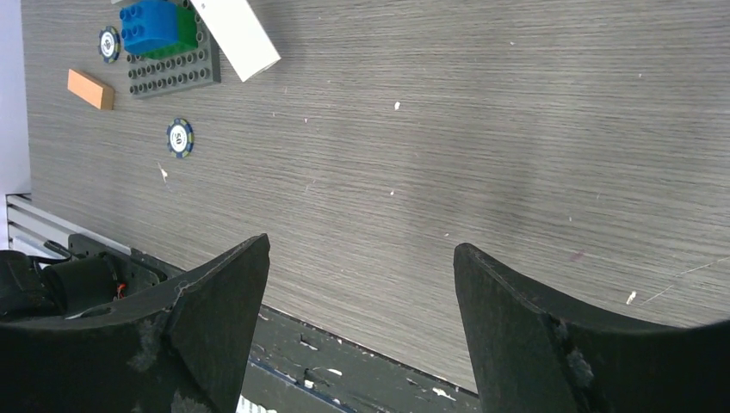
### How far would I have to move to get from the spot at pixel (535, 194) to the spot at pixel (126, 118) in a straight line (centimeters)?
My estimate is 43.6 cm.

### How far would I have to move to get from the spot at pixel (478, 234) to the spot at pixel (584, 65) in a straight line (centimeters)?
My estimate is 11.7 cm.

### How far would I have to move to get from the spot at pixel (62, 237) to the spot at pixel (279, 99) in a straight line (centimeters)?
My estimate is 44.0 cm.

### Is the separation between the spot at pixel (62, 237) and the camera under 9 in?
No.

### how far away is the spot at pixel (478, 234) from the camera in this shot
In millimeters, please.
248 mm from the camera.

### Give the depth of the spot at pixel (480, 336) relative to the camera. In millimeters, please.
114 mm from the camera.

